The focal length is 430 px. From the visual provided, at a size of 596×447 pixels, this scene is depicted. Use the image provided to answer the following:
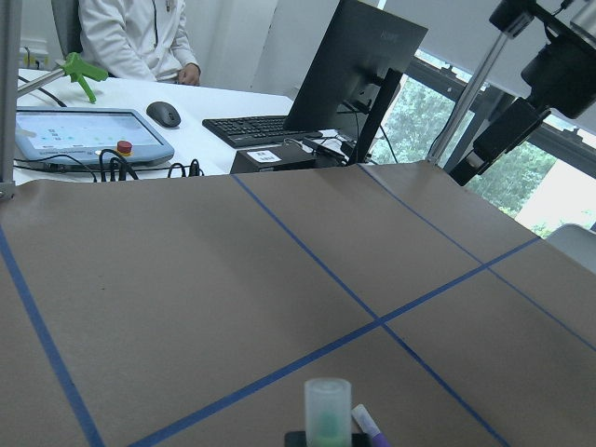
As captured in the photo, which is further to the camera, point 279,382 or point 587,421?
point 587,421

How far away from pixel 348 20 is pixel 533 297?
706 mm

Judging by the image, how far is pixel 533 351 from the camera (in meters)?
0.711

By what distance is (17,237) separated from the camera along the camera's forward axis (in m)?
0.507

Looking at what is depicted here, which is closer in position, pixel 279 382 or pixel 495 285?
pixel 279 382

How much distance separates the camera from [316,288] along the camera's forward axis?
2.084 feet

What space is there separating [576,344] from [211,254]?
678mm

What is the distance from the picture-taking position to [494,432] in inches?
20.90

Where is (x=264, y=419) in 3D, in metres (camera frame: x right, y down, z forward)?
(-0.034, 0.194, 0.431)

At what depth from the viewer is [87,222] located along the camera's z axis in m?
0.572

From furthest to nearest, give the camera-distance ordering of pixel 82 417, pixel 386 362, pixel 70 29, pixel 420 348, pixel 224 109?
pixel 70 29 → pixel 224 109 → pixel 420 348 → pixel 386 362 → pixel 82 417

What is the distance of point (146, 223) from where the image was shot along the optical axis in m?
0.614

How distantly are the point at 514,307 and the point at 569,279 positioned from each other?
31.4 cm

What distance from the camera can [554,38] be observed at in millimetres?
415

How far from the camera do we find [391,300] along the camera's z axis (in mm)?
682

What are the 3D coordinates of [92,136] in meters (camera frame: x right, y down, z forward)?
(-0.431, -0.187, 0.906)

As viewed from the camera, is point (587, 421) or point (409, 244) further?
point (409, 244)

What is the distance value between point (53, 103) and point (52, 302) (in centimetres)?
73.1

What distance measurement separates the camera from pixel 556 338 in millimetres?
773

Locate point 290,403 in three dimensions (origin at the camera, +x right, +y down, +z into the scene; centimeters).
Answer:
(-0.8, 18.9, 45.7)

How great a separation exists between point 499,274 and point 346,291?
0.425m

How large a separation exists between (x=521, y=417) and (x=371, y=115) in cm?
84.6

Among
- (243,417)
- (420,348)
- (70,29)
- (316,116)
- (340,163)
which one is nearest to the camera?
(243,417)
